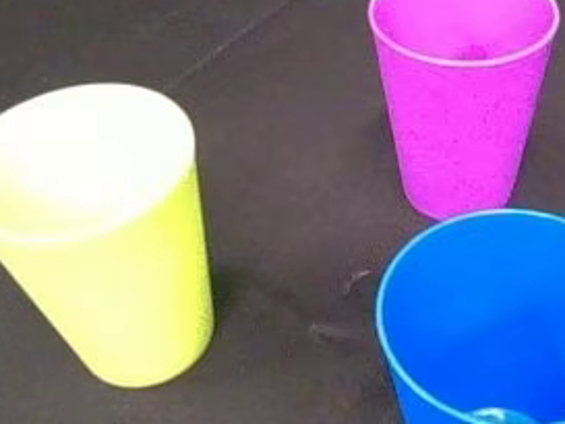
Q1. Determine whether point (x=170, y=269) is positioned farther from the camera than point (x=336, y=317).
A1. no

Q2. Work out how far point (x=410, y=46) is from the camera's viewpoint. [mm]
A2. Its depth is about 302 mm.

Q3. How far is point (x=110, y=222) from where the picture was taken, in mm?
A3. Somewhere near 213 mm.

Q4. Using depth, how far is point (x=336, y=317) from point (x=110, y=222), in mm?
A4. It's about 102 mm.

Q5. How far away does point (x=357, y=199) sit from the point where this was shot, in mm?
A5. It's roughly 328 mm from the lens.

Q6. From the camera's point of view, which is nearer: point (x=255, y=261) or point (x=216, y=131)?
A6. Point (x=255, y=261) is closer.

